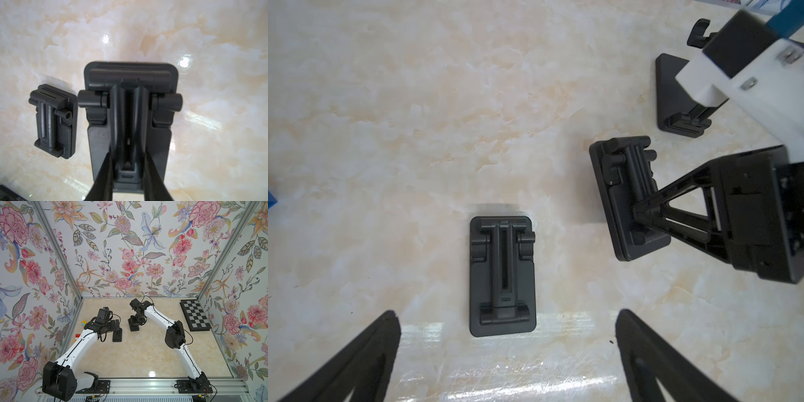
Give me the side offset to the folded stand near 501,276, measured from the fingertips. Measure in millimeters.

left: 7

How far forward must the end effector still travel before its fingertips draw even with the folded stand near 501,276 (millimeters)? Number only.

105

